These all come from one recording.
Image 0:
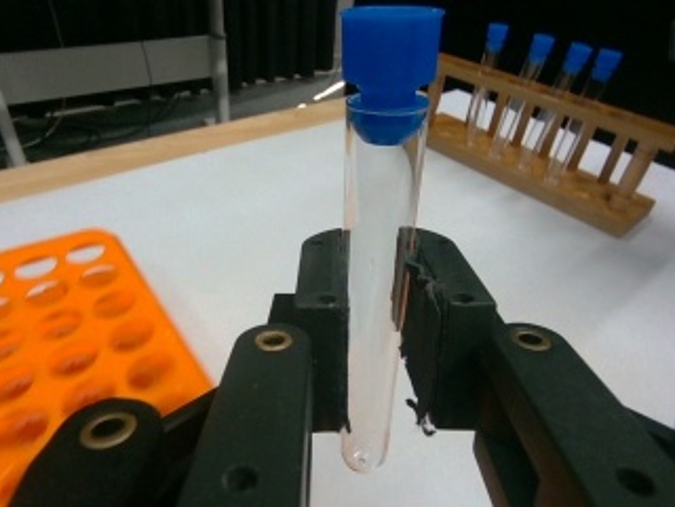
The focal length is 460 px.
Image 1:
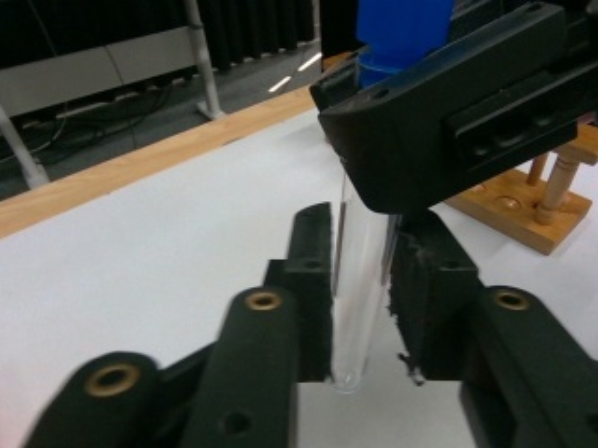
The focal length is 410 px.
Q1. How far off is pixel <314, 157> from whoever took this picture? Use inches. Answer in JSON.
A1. {"estimate_in": 16.0}

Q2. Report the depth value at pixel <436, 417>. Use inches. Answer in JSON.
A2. {"estimate_in": 8.1}

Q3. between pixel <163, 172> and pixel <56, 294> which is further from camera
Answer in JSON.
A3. {"estimate": "pixel <163, 172>"}

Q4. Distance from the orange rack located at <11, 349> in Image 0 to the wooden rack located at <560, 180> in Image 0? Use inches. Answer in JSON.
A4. {"estimate_in": 16.8}

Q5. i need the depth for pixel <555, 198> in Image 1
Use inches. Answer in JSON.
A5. {"estimate_in": 10.9}

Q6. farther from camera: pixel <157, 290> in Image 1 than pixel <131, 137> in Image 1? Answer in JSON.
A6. {"estimate": false}

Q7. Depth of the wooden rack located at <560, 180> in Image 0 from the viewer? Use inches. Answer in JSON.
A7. {"estimate_in": 16.7}

